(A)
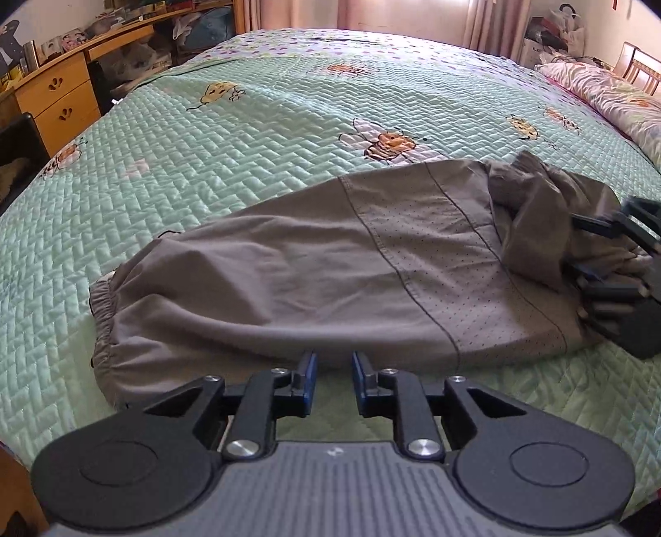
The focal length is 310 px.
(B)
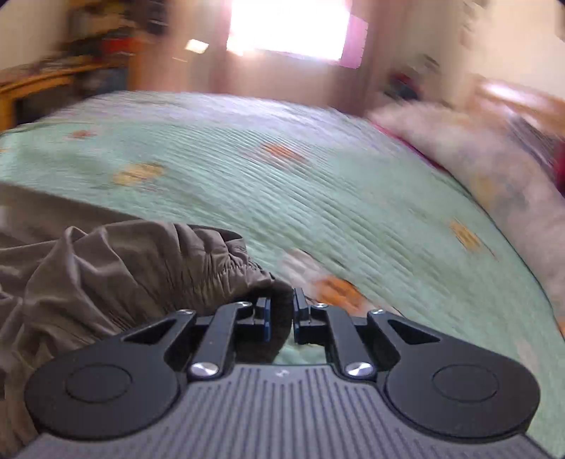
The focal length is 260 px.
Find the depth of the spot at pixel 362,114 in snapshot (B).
about 2069 millimetres
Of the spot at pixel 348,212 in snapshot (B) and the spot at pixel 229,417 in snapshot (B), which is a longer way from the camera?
the spot at pixel 348,212 in snapshot (B)
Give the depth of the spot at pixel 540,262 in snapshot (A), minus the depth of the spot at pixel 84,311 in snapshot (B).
79 millimetres
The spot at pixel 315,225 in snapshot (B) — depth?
about 342 millimetres
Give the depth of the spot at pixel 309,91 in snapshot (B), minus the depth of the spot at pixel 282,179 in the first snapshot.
1771 millimetres
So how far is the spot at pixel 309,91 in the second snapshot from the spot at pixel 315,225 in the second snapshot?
about 2118 millimetres
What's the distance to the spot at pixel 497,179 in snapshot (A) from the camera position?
about 247 millimetres
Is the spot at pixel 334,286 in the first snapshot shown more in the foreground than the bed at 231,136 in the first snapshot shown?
yes
